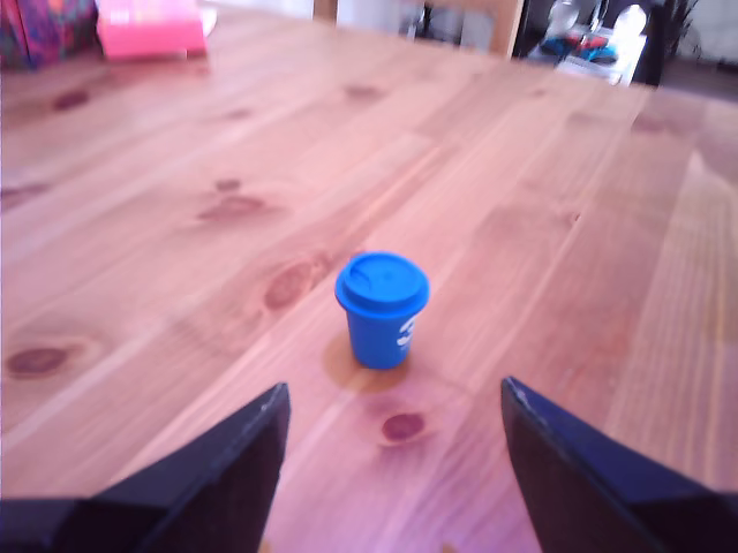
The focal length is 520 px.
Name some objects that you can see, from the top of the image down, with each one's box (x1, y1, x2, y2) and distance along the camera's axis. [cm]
1. pink box: [97, 0, 206, 59], 46.9 cm
2. colorful fabric bag: [0, 0, 97, 67], 44.6 cm
3. blue toy cup: [336, 252, 430, 370], 18.9 cm

